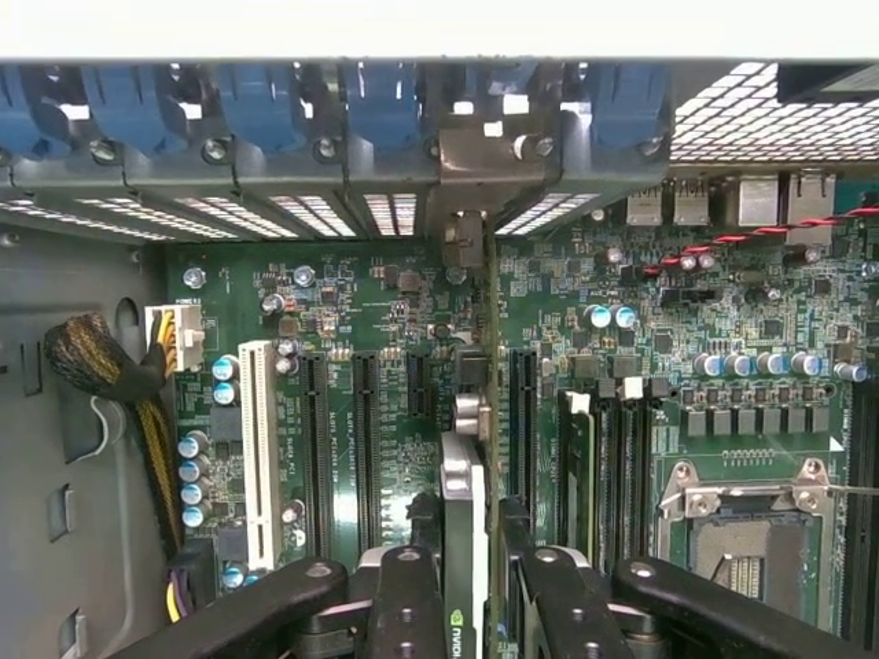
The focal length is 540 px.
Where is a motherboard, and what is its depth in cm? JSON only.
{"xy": [676, 394], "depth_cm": 22.0}
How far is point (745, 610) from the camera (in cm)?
8.4
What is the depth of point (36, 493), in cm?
14.4
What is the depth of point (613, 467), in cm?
21.8
